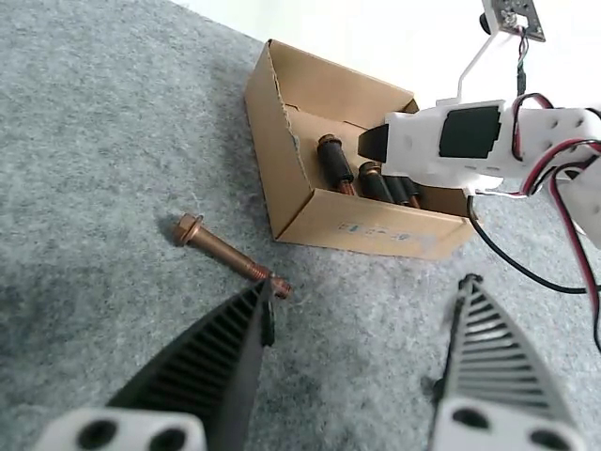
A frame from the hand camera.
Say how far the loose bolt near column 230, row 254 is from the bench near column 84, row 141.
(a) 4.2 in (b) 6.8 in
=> a
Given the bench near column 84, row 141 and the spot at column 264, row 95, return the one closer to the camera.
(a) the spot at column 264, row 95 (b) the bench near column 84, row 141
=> b
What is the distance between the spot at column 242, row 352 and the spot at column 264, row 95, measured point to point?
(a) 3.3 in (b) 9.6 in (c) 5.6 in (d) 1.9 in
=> b
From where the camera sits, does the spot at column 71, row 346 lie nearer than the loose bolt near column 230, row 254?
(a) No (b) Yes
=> b
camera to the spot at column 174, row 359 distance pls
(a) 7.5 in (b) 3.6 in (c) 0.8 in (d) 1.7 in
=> b
